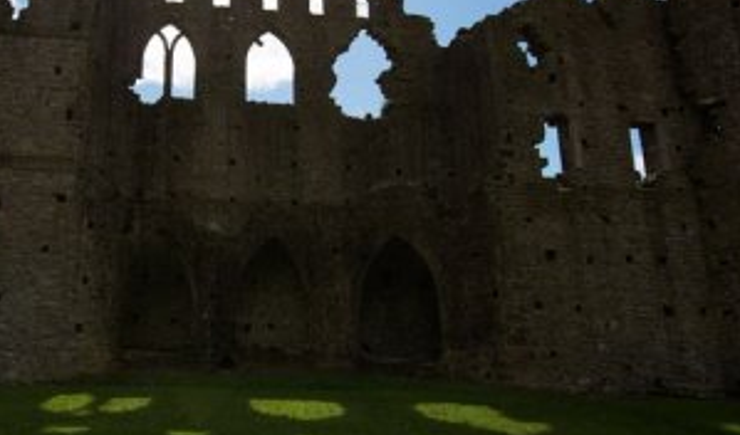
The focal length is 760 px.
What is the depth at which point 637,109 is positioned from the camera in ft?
88.4

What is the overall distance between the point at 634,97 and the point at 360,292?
36.6 ft

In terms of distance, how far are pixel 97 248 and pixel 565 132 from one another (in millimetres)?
15288

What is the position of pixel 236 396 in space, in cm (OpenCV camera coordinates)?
(-309, 403, 1752)

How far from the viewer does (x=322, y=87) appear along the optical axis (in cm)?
2676

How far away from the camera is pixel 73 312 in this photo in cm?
1907

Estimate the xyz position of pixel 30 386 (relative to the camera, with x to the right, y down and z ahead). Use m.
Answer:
(-7.99, 4.06, 17.28)

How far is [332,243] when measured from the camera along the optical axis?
83.7ft

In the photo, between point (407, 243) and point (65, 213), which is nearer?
point (65, 213)

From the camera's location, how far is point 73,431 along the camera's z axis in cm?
1316

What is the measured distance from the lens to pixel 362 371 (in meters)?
24.3

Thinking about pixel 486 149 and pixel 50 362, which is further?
pixel 486 149

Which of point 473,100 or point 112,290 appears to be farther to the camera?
point 473,100

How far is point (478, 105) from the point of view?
2568cm

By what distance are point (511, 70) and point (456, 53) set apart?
8.66ft

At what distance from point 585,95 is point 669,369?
8556 mm

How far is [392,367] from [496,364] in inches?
135

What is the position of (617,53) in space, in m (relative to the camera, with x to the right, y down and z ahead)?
(8.10, -5.65, 27.19)

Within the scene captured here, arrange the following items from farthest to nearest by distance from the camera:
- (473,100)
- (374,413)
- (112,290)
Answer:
(473,100) > (112,290) > (374,413)

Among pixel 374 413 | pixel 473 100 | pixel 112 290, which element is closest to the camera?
pixel 374 413

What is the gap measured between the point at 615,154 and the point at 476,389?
9505mm

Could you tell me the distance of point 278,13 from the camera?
26.7 meters

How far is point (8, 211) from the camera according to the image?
61.5 feet
